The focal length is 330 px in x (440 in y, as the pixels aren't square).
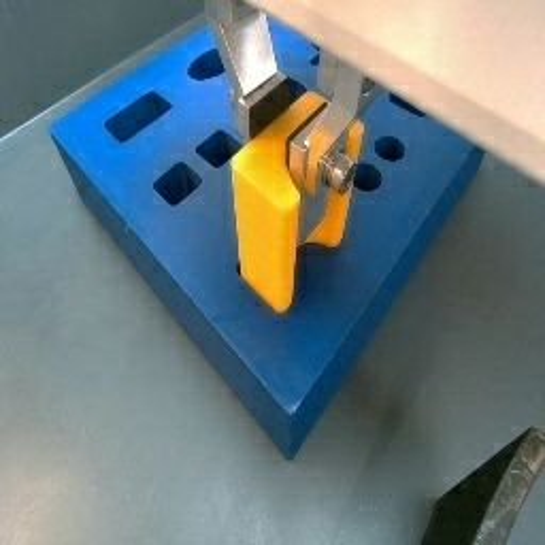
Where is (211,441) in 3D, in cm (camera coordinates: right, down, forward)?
(-2.8, 6.6, 17.1)

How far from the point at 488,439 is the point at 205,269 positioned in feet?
0.508

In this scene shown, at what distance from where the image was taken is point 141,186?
0.191 meters

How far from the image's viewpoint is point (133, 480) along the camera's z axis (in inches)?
6.43

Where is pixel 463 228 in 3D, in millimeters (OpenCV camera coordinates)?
(137, -23, 231)

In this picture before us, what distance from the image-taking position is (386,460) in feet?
0.533

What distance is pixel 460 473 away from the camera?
15.8 cm

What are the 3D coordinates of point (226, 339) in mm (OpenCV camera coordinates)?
(-17, 22, 144)

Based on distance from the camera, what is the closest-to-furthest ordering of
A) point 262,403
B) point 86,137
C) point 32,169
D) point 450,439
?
point 262,403, point 450,439, point 86,137, point 32,169

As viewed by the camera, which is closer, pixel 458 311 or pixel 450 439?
pixel 450 439

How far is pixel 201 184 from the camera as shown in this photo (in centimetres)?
19.2

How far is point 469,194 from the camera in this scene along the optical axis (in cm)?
24.6

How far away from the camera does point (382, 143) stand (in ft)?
0.691

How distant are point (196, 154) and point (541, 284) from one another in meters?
0.223

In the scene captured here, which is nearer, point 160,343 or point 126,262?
point 160,343

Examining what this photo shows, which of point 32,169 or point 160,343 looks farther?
point 32,169

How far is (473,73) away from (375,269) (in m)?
0.103

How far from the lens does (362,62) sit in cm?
7.4

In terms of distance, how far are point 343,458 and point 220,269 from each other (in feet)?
0.305

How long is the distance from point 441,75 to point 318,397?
0.362 ft

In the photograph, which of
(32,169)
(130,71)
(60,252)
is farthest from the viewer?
(130,71)

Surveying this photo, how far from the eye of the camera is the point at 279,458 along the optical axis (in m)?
0.165

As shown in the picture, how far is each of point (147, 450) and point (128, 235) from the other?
3.47 inches
